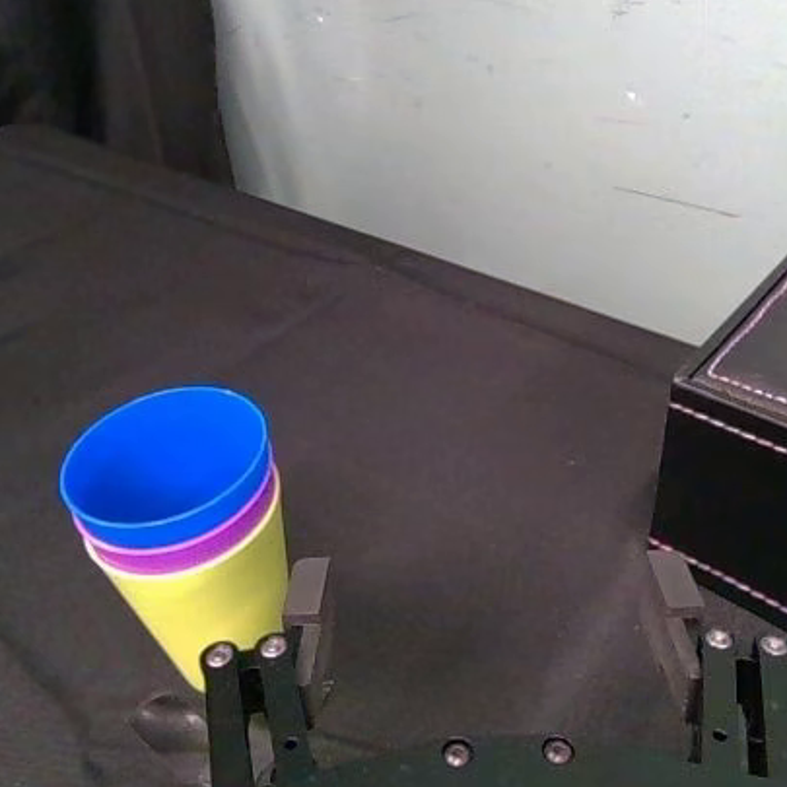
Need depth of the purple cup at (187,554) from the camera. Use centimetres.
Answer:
22.3
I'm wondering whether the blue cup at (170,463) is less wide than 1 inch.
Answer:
no
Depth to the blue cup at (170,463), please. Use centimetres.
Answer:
27.4
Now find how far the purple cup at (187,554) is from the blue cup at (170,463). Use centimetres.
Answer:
5.9
